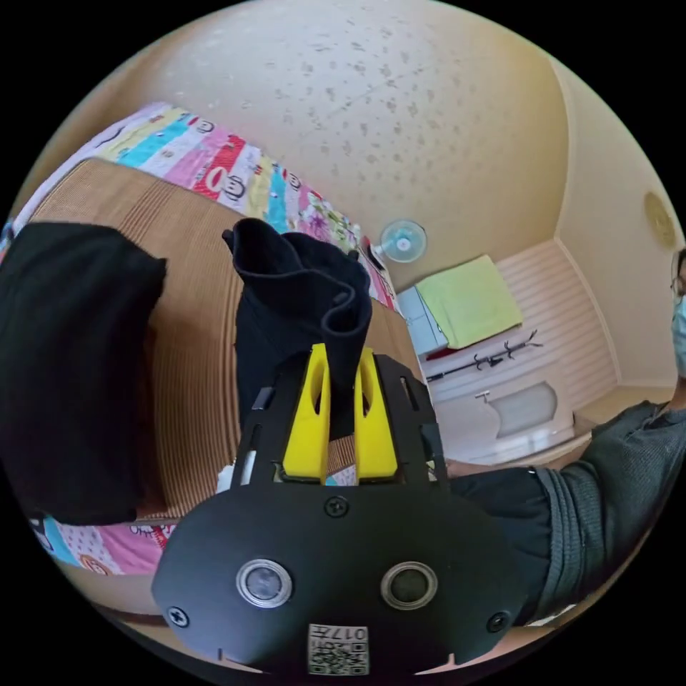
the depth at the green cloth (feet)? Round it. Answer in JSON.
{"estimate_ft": 7}

